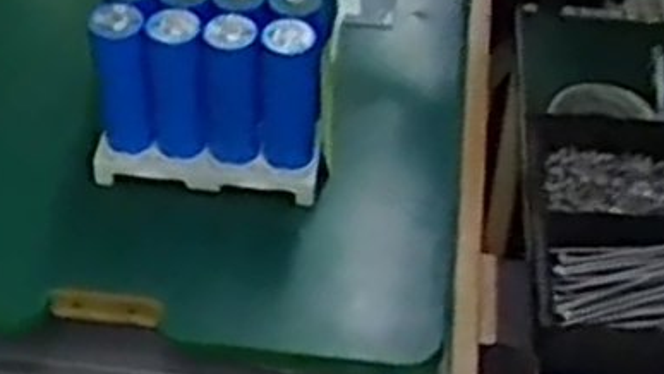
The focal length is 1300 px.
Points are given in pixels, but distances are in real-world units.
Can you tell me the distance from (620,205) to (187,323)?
1.173 ft

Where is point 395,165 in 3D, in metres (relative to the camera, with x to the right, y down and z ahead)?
(0.052, -0.018, 1.065)

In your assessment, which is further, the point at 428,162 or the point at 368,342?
the point at 428,162

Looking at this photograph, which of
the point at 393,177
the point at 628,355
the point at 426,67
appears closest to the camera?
the point at 628,355

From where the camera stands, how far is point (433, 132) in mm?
1121

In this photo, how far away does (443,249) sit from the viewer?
0.987m

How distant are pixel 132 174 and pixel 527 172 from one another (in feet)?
1.041

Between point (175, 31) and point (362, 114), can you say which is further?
point (362, 114)

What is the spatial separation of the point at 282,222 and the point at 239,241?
3.7 centimetres

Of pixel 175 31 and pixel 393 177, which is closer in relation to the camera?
pixel 175 31

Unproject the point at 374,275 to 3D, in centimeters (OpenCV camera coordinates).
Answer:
(3.2, 6.6, 97.8)

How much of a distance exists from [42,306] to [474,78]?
41.1cm

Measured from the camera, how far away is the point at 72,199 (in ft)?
3.388

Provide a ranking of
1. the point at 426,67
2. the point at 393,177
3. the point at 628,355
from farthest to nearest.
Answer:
the point at 426,67
the point at 393,177
the point at 628,355

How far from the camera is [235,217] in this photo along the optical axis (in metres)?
1.028

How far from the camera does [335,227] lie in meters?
1.016

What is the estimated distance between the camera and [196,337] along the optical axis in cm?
96.3

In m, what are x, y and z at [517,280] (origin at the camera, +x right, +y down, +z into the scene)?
(0.138, 0.070, 0.977)

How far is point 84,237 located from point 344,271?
20.9 centimetres

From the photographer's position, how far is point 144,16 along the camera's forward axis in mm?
959

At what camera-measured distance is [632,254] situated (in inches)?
38.19

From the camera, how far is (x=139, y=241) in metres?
1.018

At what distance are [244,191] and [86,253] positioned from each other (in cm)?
13.3
